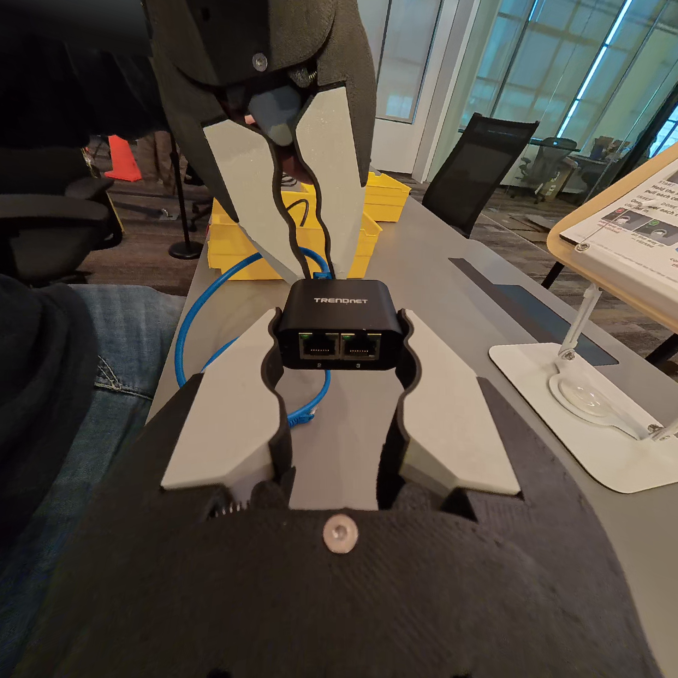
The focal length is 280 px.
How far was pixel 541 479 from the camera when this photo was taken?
0.062 m

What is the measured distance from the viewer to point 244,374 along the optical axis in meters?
0.090

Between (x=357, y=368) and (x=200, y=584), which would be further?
(x=357, y=368)

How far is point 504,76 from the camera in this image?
170.38 inches

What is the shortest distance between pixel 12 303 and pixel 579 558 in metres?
0.402

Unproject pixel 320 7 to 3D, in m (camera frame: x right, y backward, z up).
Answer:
(-0.007, -0.111, 0.129)

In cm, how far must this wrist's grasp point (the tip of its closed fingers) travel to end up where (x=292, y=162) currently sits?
10.2

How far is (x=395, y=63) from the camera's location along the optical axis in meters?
4.158

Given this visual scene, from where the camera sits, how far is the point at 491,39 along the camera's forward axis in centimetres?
401.2

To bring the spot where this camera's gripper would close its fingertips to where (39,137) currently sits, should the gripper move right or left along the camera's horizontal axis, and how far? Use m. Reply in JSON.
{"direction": "left", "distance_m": 0.277}

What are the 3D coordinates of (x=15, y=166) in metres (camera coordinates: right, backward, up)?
(-1.032, -0.908, 0.549)

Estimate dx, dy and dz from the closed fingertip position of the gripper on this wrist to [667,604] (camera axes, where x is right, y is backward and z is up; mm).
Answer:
(264, -76, -228)

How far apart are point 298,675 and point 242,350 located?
8.1 cm

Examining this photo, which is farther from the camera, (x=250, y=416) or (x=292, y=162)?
(x=292, y=162)

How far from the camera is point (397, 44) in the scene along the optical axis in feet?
13.205

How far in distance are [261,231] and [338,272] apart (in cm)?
4.6

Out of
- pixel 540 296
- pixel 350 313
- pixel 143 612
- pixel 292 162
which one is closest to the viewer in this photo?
pixel 143 612

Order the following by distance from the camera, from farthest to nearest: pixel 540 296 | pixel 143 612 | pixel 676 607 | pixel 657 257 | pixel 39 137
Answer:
pixel 540 296 > pixel 657 257 > pixel 39 137 > pixel 676 607 > pixel 143 612

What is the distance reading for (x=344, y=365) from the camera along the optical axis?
12.1cm

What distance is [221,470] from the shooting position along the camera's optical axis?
0.063 meters

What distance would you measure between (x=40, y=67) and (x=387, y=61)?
18.163 feet

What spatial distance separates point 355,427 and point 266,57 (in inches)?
11.54

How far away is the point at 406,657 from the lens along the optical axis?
3.8 centimetres

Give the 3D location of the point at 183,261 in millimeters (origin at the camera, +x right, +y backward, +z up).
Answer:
(-1030, -1879, 510)

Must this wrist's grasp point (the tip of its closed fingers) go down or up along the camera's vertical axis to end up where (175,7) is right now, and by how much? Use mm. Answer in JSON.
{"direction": "up", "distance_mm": 110}

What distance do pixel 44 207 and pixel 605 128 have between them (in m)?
7.286

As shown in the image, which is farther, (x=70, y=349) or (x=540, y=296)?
(x=540, y=296)
